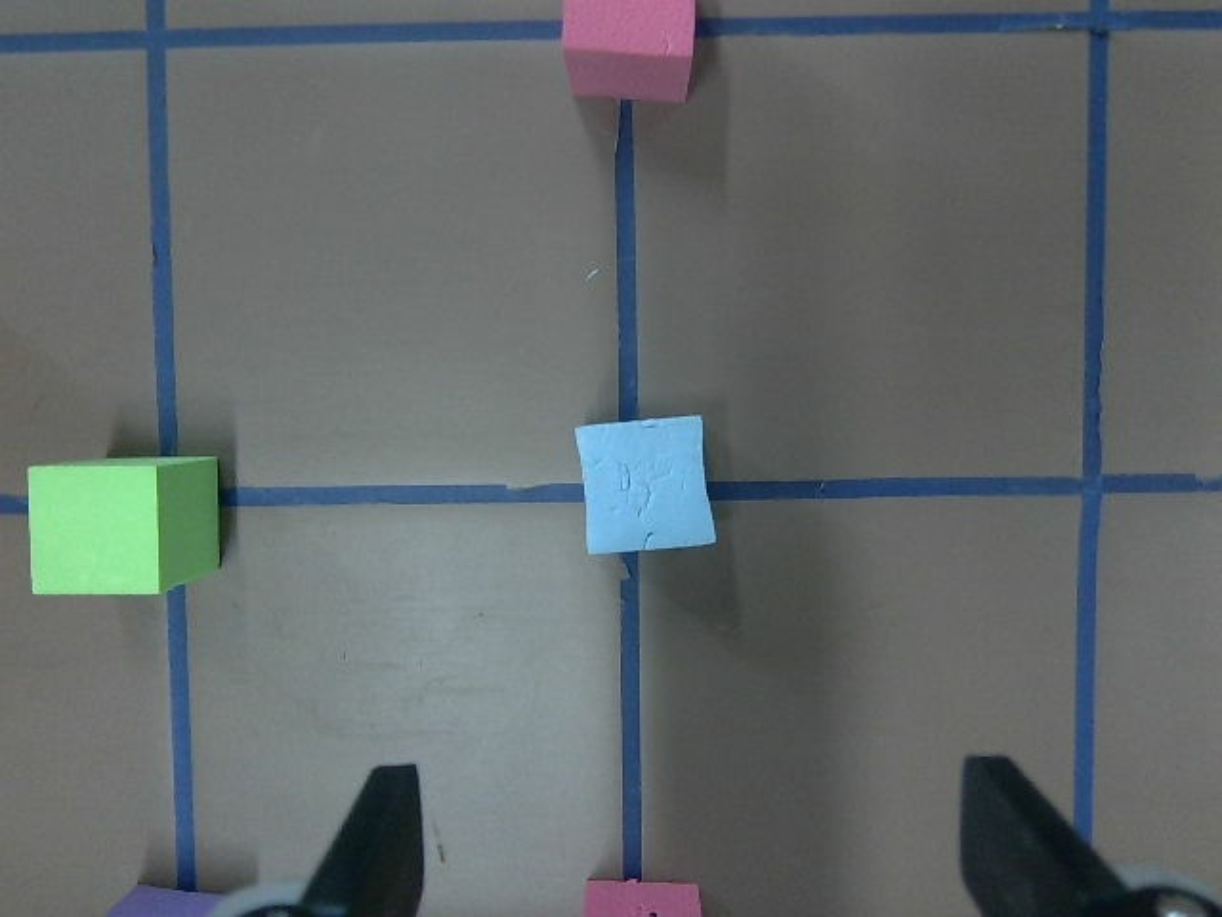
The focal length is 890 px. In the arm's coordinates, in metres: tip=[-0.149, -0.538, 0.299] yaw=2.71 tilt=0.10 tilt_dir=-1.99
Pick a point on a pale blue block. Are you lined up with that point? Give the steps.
Pale blue block: pixel (642, 467)
Where the gripper would land: (646, 564)
Gap right in the picture ≈ -0.002 m
Gap up in the picture ≈ 0.052 m
Picture right, in the arm's axes = (cos(yaw), sin(yaw)) = (cos(2.71), sin(2.71)) = (-0.908, 0.418)
Picture up, in the arm's axes = (-sin(yaw), cos(yaw)) = (-0.418, -0.908)
Move = gap right · picture right + gap up · picture up = -0.002 · (-0.908, 0.418) + 0.052 · (-0.418, -0.908) = (-0.020, -0.048) m
Goal = tip + move = (-0.149, -0.538) + (-0.020, -0.048) = (-0.169, -0.586) m
Length of the move = √((-0.020)² + (-0.048)²) = 0.052 m
Lined up (within 0.02 m)? 0.052 ≥ 0.02, so no
